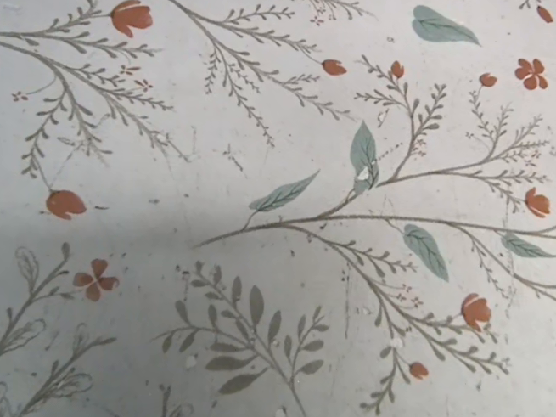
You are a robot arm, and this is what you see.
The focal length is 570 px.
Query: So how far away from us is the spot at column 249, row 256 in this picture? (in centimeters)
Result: ~19.7 centimeters
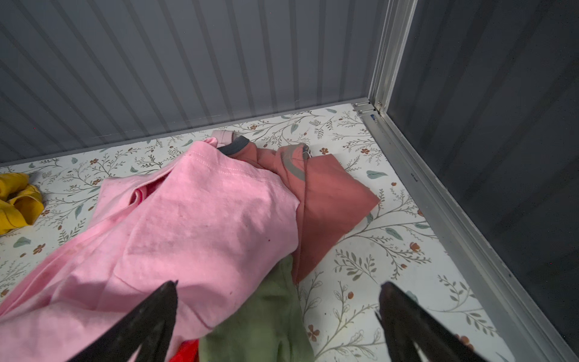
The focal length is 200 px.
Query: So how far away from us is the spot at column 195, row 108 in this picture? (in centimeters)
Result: ~49.6 centimeters
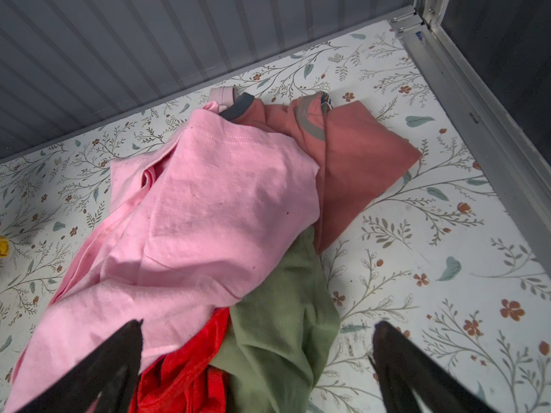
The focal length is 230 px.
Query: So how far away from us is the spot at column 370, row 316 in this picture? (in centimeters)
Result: ~24.5 centimeters
